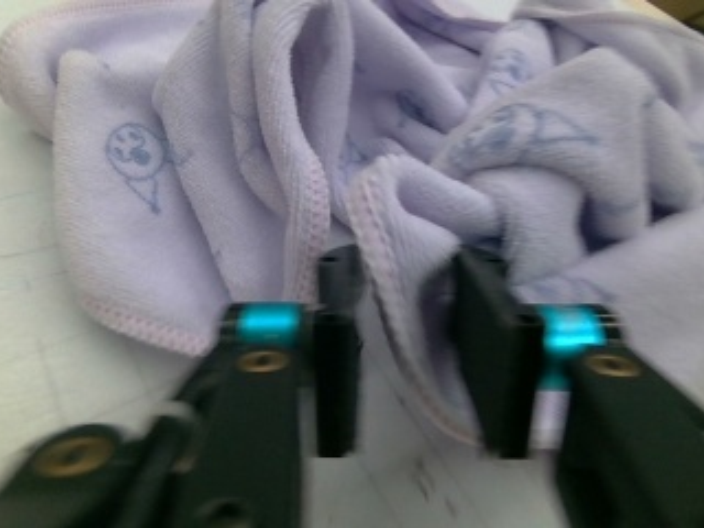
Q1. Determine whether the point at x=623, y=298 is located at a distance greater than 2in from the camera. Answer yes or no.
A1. yes

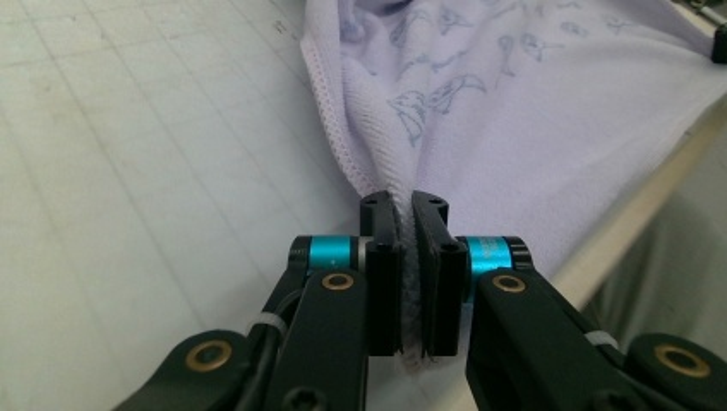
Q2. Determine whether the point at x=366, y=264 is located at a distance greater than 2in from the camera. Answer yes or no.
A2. yes

